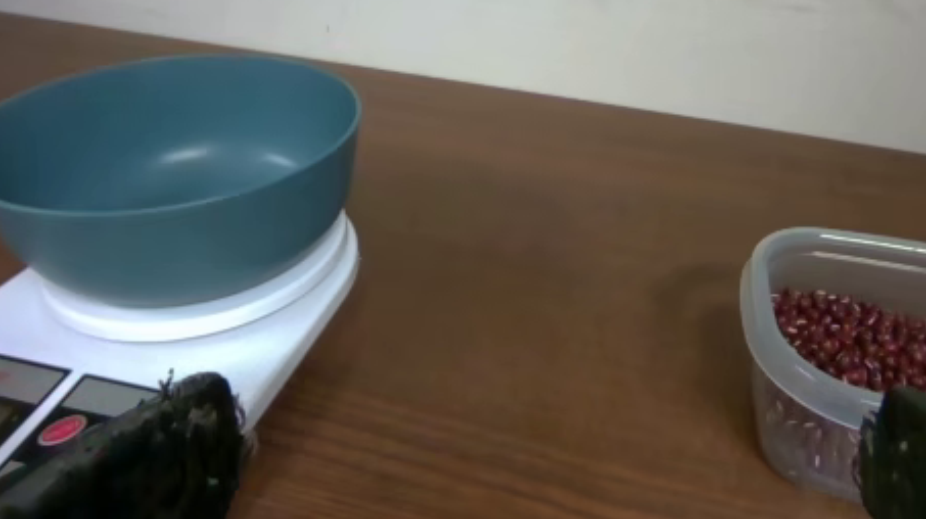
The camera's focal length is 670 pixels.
From the camera's view, does the bowl near x=154, y=172 sit left or right of the gripper?

left

State which way the scale near x=45, y=358 must move sideways for it to be horizontally centred in the photo.

right

Quick one: in the image, is the scale near x=45, y=358 down or up from the bowl near x=154, y=172?

down

Is 520 millimetres of forward travel enough to carry the fingertips beyond the point where they line up with the bowl near x=154, y=172? Yes or no?

yes

